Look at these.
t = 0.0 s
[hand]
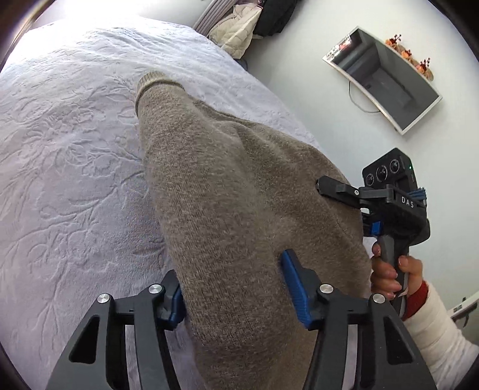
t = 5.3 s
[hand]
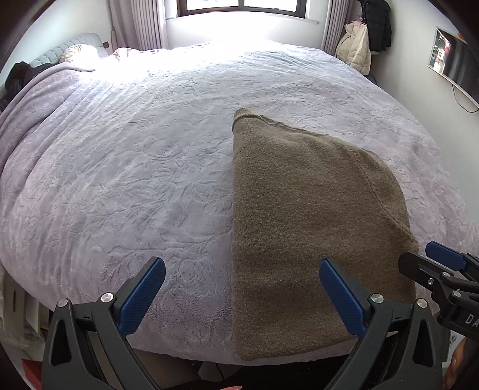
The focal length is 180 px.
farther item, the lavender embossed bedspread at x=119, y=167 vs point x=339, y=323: lavender embossed bedspread at x=119, y=167
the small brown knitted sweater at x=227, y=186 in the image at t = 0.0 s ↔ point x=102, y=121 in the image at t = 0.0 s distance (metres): 0.185
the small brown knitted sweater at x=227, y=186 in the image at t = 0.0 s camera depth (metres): 0.101
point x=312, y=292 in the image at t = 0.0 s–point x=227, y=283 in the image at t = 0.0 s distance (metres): 0.041
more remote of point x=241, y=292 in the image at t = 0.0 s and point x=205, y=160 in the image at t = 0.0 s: point x=205, y=160 in the image at t = 0.0 s
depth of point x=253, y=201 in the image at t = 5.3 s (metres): 0.165
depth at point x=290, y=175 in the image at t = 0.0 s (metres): 0.158
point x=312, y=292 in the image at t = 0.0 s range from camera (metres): 0.077
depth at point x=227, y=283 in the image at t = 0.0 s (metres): 0.081
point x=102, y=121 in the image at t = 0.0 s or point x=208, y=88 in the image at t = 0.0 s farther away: point x=208, y=88 in the image at t = 0.0 s
